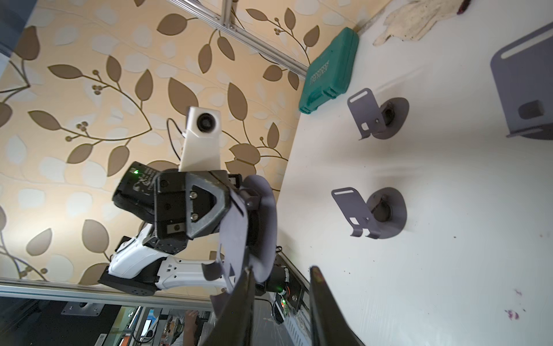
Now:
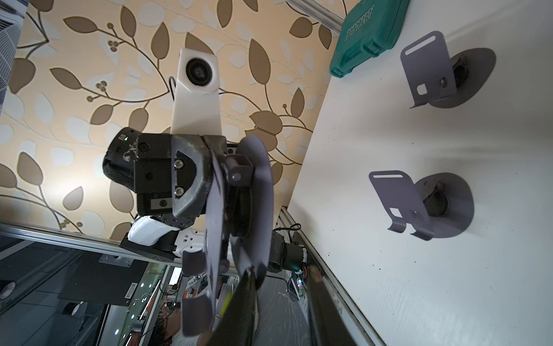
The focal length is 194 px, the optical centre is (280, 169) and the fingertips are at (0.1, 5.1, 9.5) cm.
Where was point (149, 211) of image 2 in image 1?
[165, 235]
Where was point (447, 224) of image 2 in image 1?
[391, 226]
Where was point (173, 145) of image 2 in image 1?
[188, 180]
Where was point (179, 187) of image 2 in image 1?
[194, 213]
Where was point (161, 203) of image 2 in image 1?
[175, 227]
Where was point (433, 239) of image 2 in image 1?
[382, 238]
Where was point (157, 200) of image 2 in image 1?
[172, 225]
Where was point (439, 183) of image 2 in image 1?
[383, 196]
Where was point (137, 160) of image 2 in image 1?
[158, 194]
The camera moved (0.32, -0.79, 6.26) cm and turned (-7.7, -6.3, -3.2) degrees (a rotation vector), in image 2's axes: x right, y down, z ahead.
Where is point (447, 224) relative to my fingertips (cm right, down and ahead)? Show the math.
In image 1: (391, 226)
Lens distortion: small
Without the rotation = (391, 226) rotated by (7.7, 6.3, 3.2) degrees = (414, 208)
Parallax in x = 414 - 447 = -33 px
Pixels from centre = 414 - 280 = 134 px
Depth = (focal length * move right - pixels from centre * move ahead) / parallax = (194 * 0.32 - 134 * 6.26) / (-33) = (62.08 - 838.84) / (-33) = -776.76 / (-33) = 23.5 cm
Right of the camera ~ 20.3 cm
Down from the camera ~ 6.3 cm
From the fingertips = (right, down, depth) - fingertips = (20.3, 6.3, 23.5) - (0.1, 5.1, 9.5) = (20.2, 1.2, 14.0) cm
If I closed now, would that point be between the fingertips? no
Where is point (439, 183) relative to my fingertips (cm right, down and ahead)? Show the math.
In image 1: (383, 196)
Lens distortion: small
Without the rotation = (383, 196) rotated by (7.7, 6.3, 3.2) degrees = (410, 177)
Parallax in x = 410 - 439 = -29 px
Pixels from centre = 410 - 280 = 130 px
Depth = (focal length * move right - pixels from centre * move ahead) / parallax = (194 * 0.32 - 130 * 6.26) / (-29) = (62.08 - 813.8) / (-29) = -751.72 / (-29) = 25.9 cm
Right of the camera = (x - centre x) * depth / focal length = (439 - 280) * 25.9 / 194 = 21.2 cm
Down from the camera = (y - centre y) * depth / focal length = (183 - 169) * 25.9 / 194 = 1.9 cm
From the fingertips = (right, down, depth) - fingertips = (21.2, 1.9, 25.9) - (0.1, 5.1, 9.5) = (21.1, -3.2, 16.4) cm
If I closed now, would that point be between the fingertips? no
